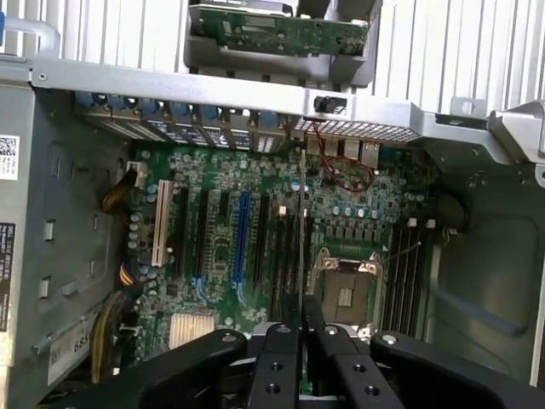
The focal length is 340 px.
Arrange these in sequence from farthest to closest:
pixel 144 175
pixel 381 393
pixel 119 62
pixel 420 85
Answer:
pixel 420 85 → pixel 119 62 → pixel 144 175 → pixel 381 393

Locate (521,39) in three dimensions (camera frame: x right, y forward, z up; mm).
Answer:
(291, 387, 197)

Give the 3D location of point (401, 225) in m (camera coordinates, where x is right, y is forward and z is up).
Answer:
(0.139, 0.359, -0.018)

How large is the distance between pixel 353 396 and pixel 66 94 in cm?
24.6

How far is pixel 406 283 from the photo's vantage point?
362 millimetres

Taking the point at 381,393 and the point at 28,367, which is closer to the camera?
the point at 381,393

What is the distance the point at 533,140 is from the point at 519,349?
0.150m

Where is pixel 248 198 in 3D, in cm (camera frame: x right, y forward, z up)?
(-2.4, 34.2, 1.1)

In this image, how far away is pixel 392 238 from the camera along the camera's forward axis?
36.0 cm

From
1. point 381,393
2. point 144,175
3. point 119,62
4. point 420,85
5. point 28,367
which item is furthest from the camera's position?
point 420,85

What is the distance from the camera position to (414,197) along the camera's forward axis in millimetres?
355

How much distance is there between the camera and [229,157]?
348 mm

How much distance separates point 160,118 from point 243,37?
0.144 m

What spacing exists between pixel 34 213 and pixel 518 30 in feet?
1.689

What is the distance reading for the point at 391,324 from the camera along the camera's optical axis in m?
0.363

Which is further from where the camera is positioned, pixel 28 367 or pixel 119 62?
pixel 119 62

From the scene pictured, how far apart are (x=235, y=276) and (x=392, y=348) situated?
10.28 inches

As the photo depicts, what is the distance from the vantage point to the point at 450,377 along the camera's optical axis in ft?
0.274

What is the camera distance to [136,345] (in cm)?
34.6

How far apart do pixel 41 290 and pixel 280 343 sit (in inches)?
7.79

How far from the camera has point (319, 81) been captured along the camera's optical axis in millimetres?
370

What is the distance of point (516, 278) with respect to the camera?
25.0 centimetres

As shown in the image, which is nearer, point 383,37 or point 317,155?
point 317,155
